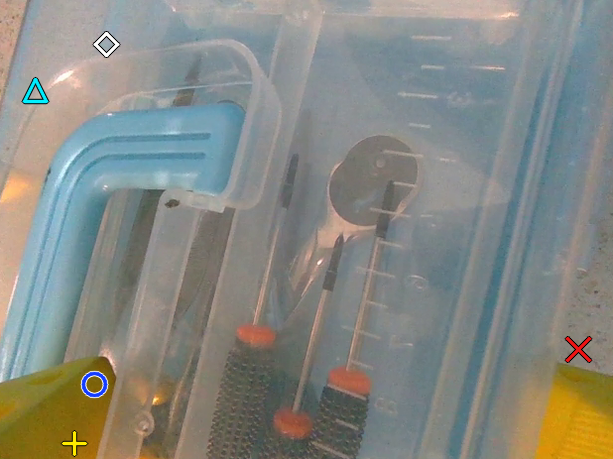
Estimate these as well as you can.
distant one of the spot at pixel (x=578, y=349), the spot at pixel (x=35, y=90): the spot at pixel (x=35, y=90)
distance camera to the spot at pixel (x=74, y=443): 0.08 m
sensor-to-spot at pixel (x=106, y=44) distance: 0.27 m
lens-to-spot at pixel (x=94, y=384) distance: 0.08 m
